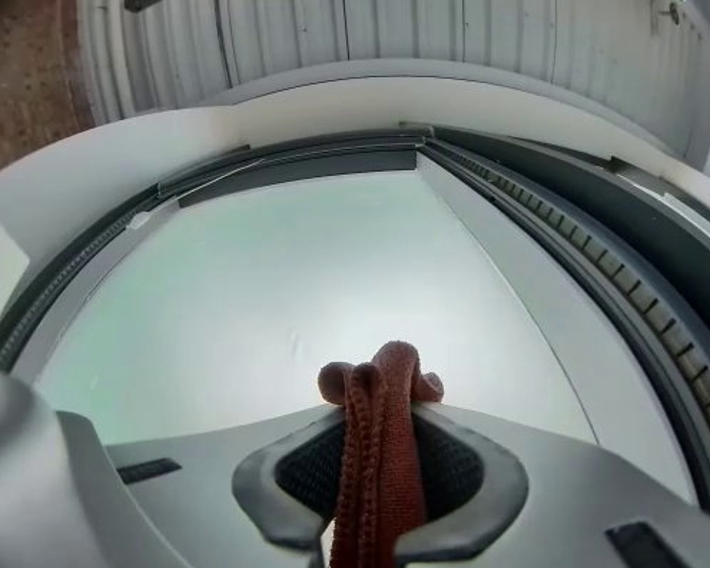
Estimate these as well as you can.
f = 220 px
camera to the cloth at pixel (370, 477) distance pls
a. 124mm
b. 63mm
b
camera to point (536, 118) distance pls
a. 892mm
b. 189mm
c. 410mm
a
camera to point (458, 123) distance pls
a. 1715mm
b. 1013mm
b
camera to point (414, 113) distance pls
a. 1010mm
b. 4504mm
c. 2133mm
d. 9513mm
a
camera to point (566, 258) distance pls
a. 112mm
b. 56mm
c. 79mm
a
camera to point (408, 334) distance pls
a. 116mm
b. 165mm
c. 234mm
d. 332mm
b
